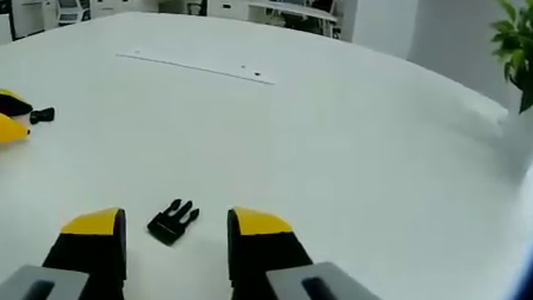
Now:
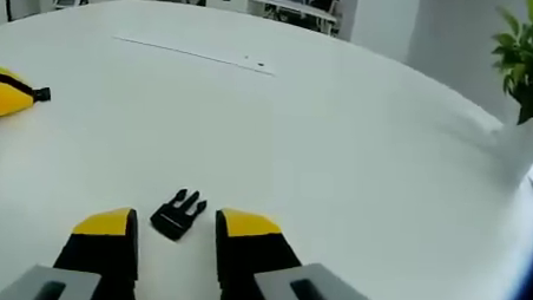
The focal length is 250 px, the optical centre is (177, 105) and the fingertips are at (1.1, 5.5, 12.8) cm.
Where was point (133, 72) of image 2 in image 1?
[133, 89]
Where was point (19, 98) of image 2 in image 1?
[11, 126]
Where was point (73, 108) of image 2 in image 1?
[76, 126]
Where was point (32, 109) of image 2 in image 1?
[34, 130]
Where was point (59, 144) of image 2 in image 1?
[63, 161]
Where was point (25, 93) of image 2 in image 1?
[16, 121]
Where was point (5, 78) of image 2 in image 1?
[4, 101]
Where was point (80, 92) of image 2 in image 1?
[83, 111]
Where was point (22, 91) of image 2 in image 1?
[14, 119]
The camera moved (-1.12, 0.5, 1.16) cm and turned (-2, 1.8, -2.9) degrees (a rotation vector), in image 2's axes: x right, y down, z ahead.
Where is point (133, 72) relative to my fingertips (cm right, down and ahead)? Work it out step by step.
Same point in image 1: (133, 89)
Lens distortion: small
Without the rotation = (133, 89) rotated by (2, -1.8, 2.9) degrees = (126, 78)
Parallax in x = 126 - 133 = -7 px, too small to triangulate
Depth ~ 31.3 cm
Right of the camera = (x - centre x) * depth / focal length = (133 - 177) * 31.3 / 250 = -5.5 cm
Down from the camera = (y - centre y) * depth / focal length = (72 - 105) * 31.3 / 250 = -4.1 cm
Offset = (right, down, depth) - fingertips = (-5.5, -4.1, 31.3) - (1.1, 5.5, 12.8) = (-6.6, -9.6, 18.5) cm
Between the fingers? no
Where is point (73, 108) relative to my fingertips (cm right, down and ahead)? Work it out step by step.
Same point in image 1: (76, 126)
Lens distortion: small
Without the rotation = (76, 126) rotated by (2, -1.8, 2.9) degrees = (66, 112)
Parallax in x = 66 - 73 = -7 px, too small to triangulate
Depth ~ 22.7 cm
Right of the camera ~ -10.1 cm
Down from the camera ~ 0.2 cm
Offset = (right, down, depth) - fingertips = (-10.1, 0.2, 22.7) - (1.1, 5.5, 12.8) = (-11.2, -5.3, 9.9) cm
Between the fingers? no
